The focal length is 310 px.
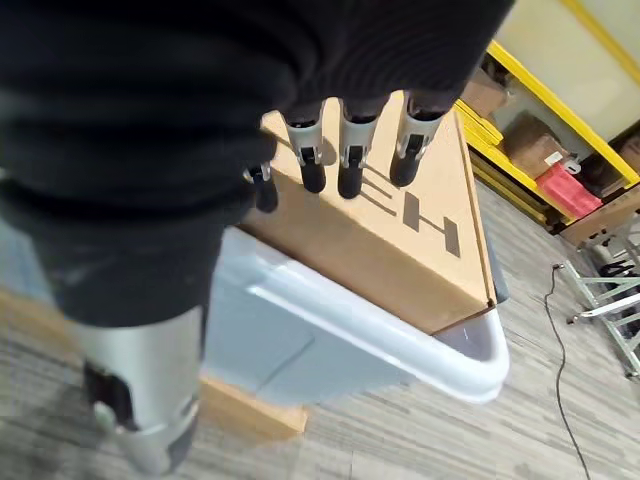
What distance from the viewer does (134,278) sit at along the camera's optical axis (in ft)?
0.21

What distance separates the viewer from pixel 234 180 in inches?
2.55

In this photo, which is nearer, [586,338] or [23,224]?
[23,224]

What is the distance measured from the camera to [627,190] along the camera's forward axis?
1776 millimetres

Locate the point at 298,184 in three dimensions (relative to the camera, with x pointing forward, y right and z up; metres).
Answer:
(0.151, -0.002, 0.034)

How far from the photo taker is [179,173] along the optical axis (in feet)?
0.18

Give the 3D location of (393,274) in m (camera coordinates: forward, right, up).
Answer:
(0.169, 0.049, -0.010)

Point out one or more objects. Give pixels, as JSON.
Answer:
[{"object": "cardboard", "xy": [400, 230]}, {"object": "plastic box", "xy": [330, 331]}]

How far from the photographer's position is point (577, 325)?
4.035 ft

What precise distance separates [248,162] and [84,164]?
2.9cm

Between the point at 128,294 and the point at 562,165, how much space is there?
2.42 meters

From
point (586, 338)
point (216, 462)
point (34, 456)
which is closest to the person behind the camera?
point (34, 456)

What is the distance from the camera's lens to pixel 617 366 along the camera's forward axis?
3.774ft

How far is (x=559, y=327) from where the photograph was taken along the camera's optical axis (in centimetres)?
117.0

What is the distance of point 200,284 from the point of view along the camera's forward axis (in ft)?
0.25

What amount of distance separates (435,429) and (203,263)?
0.81 meters

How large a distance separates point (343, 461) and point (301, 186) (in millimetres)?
599

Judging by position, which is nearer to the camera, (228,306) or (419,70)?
(419,70)
